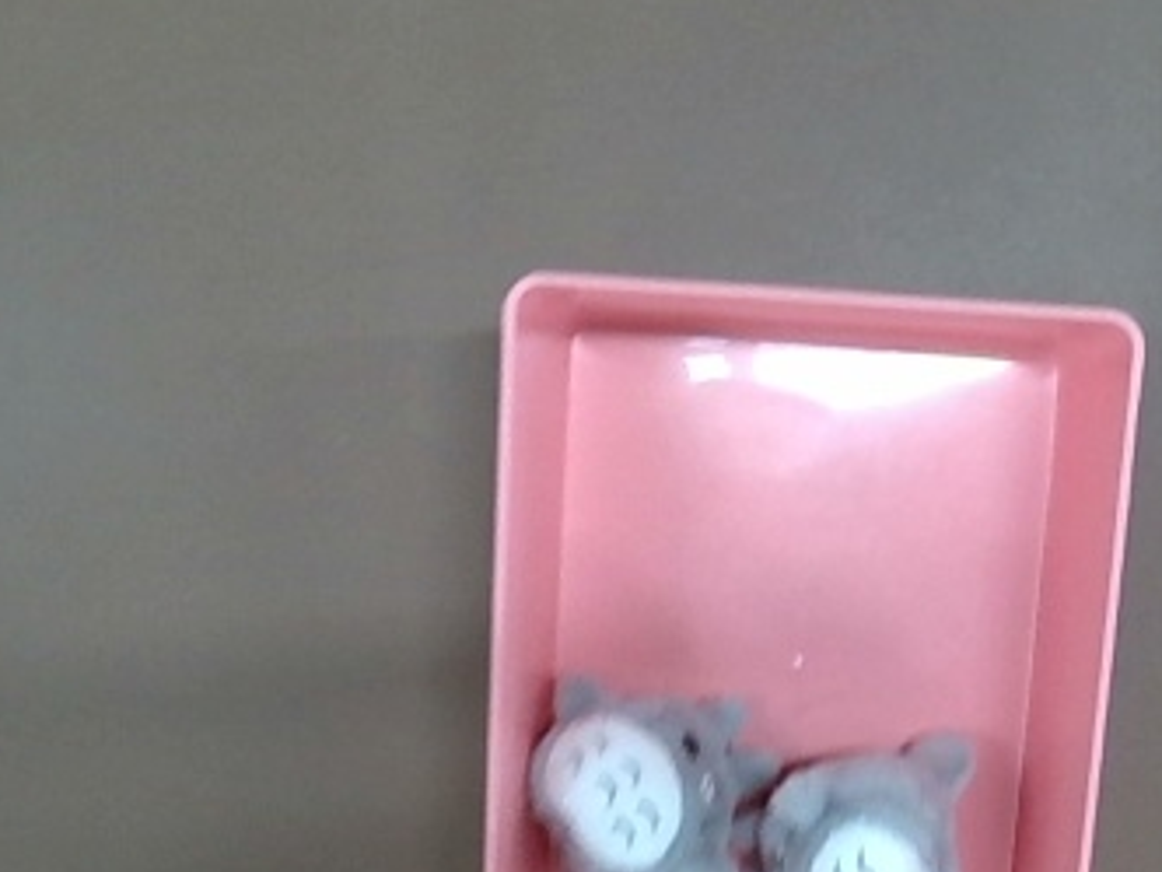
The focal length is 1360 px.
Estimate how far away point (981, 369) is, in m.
0.600
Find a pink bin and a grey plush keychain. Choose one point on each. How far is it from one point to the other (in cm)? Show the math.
Pink bin: at (827, 509), depth ≈ 61.2 cm
Grey plush keychain: at (638, 782), depth ≈ 56.5 cm
Gap across the image ≈ 14.3 cm
Depth gap = 61.2 - 56.5 = 4.7 cm
Distance = sqrt(gap across the image^2 + depth gap^2) = sqrt(14.3^2 + 4.7^2) = 15.1 cm
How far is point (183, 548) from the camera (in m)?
0.618
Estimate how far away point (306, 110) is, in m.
0.587
